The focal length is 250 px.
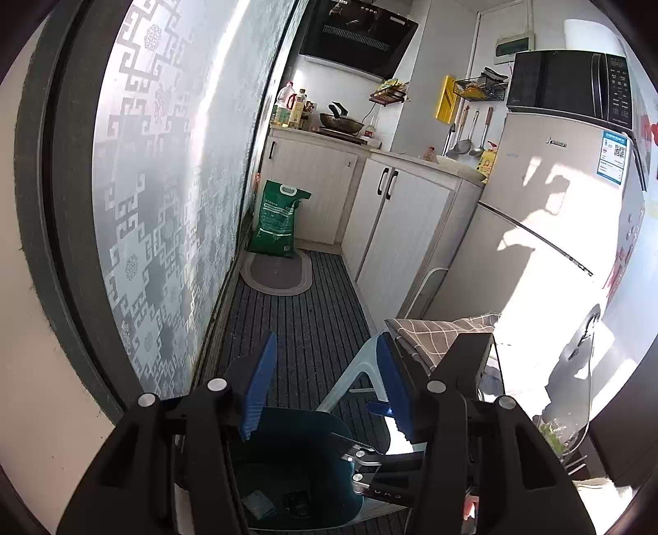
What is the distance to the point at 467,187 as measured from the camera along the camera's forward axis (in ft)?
2.031

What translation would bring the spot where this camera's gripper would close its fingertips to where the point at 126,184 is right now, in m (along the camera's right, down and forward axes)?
(-0.189, -0.118, 0.041)

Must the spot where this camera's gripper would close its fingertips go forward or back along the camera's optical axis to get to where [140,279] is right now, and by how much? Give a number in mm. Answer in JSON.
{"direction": "forward", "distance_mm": 110}

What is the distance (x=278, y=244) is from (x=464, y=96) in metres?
1.509

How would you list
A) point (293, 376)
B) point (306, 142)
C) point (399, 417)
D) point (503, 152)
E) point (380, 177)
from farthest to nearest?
point (306, 142) > point (380, 177) > point (293, 376) > point (503, 152) > point (399, 417)

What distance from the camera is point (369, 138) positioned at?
1.461 metres

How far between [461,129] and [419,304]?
48.01 inches

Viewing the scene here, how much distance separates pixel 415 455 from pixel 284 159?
1.452 meters

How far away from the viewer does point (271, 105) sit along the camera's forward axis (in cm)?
120.2

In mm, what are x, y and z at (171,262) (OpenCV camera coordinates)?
(-241, -15, 338)

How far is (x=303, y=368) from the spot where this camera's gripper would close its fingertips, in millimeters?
757

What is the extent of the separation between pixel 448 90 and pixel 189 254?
1.690 metres

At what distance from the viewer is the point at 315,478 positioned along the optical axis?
0.451 m

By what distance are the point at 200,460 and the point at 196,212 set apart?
463mm

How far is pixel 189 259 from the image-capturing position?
16.92 inches

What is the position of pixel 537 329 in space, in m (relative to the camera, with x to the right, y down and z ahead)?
(0.436, 0.119, 0.376)

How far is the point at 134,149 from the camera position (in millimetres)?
165

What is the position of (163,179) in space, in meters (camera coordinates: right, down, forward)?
(-0.204, -0.116, 0.253)

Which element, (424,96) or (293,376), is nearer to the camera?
(293,376)

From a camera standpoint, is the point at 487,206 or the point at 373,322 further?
the point at 373,322

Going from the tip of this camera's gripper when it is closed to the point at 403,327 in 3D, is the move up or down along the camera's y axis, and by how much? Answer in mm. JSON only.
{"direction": "down", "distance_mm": 51}

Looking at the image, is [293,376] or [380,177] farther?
[380,177]

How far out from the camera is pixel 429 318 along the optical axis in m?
0.773

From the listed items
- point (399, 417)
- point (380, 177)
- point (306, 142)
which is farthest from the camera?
point (306, 142)

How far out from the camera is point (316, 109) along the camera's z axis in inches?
61.45

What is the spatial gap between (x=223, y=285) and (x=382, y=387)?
0.714m

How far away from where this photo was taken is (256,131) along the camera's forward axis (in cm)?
88.1
